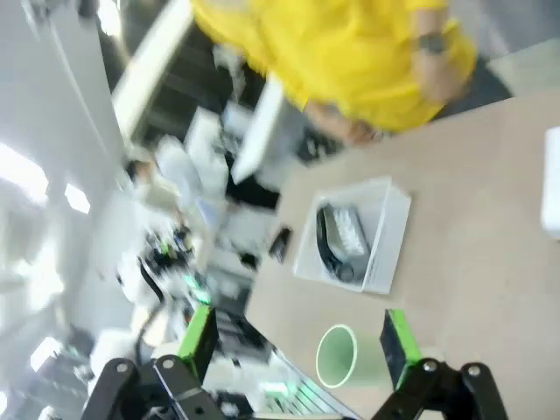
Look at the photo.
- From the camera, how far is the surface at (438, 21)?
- 0.440 m
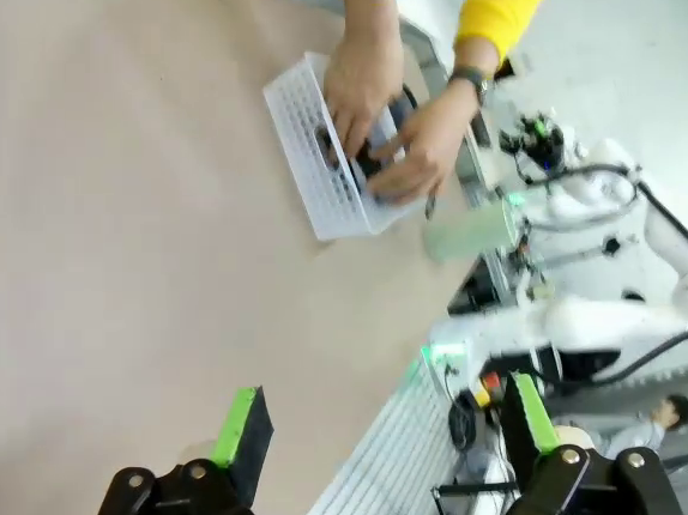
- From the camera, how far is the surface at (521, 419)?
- 0.111 m
